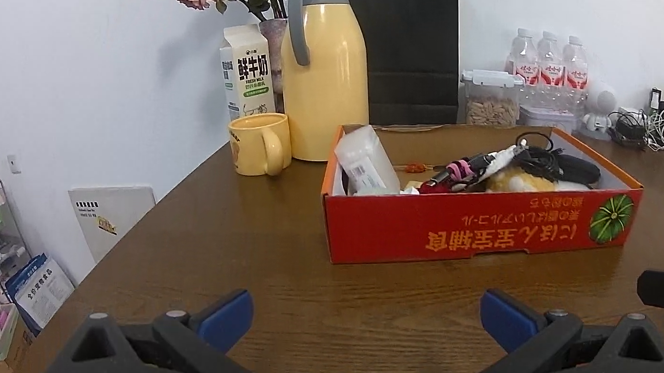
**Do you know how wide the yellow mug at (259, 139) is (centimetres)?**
9.2cm

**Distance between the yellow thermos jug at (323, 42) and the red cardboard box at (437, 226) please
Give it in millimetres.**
338mm

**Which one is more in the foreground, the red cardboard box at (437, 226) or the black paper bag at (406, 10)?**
the red cardboard box

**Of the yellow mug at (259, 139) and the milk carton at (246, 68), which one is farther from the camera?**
the milk carton

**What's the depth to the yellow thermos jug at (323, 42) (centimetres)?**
48.7cm

